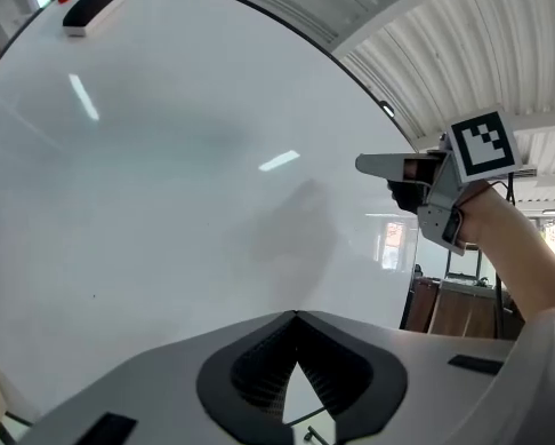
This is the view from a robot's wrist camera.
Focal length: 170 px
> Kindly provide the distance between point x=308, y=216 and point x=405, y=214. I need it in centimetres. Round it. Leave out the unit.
44
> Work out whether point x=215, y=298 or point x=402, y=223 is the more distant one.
point x=402, y=223
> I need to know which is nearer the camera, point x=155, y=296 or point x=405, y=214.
point x=155, y=296
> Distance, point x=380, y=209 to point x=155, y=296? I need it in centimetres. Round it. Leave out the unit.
49
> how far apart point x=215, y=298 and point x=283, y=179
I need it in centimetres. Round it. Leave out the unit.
20
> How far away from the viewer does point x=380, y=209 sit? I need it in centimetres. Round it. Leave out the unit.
41
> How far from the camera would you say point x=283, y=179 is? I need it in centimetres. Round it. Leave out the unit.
27
